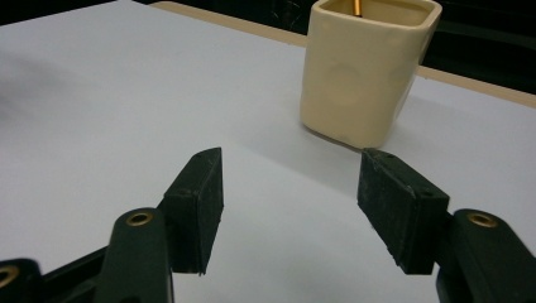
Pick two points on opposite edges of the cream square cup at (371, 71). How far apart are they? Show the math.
Real size: about 8.0 cm
Edge pixels: (305, 64), (413, 76)
Apparent size = sqrt((413 - 305)^2 + (76 - 64)^2) = 109 px
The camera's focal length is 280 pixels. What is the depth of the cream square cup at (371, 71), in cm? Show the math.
Distance = focal length * real size / apparent size = 280 * 8.0 / 109 = 20.6 cm
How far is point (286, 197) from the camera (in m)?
0.21
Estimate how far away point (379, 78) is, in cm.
19.5
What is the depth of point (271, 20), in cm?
157.3
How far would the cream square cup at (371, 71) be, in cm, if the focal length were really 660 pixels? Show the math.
Distance = focal length * real size / apparent size = 660 * 8.0 / 109 = 48.4 cm
